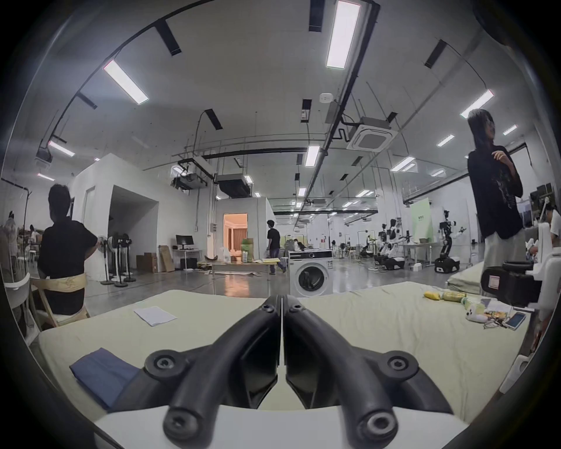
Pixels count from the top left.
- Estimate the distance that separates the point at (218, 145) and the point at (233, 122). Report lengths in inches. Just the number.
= 58
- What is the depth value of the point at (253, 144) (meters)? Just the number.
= 6.45
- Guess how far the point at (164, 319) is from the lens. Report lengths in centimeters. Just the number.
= 57
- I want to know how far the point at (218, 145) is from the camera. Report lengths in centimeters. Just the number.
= 623
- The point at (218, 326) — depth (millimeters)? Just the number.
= 611
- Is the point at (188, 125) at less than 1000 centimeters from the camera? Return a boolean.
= true
